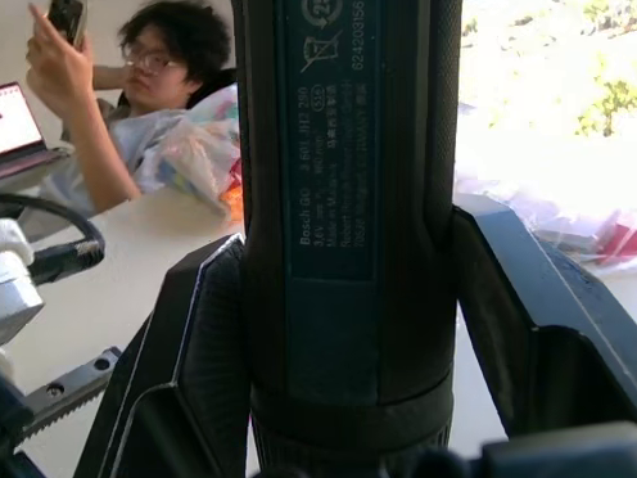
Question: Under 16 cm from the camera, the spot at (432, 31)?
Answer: Yes.

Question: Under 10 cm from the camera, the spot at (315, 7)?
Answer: Yes.

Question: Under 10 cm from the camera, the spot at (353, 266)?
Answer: Yes.

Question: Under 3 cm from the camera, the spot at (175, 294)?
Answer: No.

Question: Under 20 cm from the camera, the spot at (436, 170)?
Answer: Yes.

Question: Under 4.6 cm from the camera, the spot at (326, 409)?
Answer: No.

